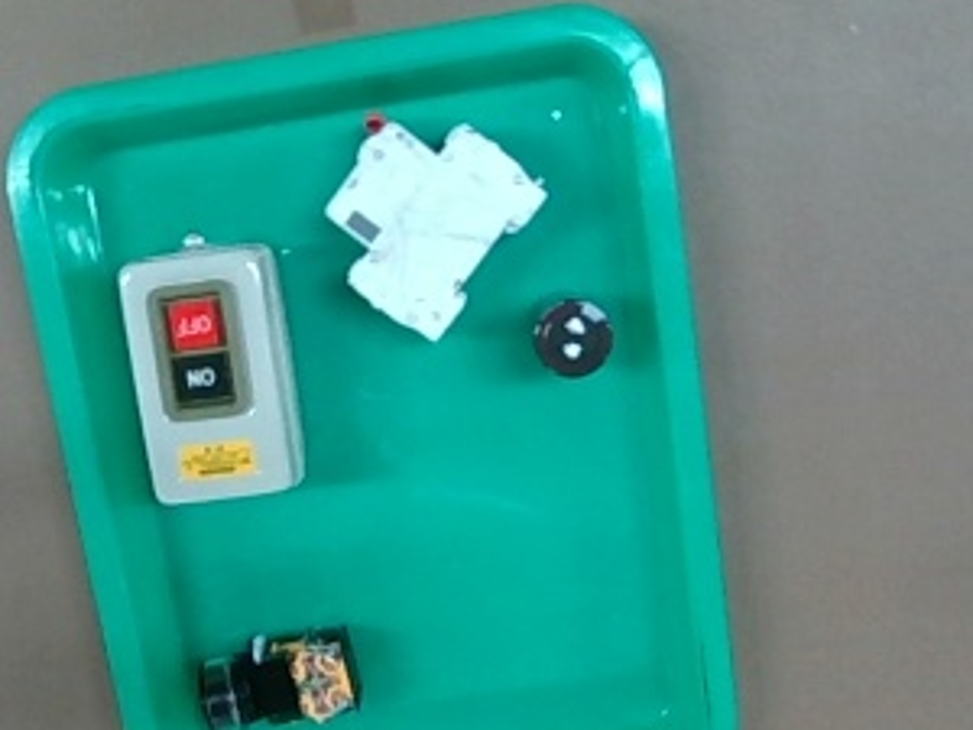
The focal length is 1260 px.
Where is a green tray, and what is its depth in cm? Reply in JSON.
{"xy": [504, 520], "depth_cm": 55.0}
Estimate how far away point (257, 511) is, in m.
0.553
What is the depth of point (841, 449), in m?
0.541
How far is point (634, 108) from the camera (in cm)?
48.5
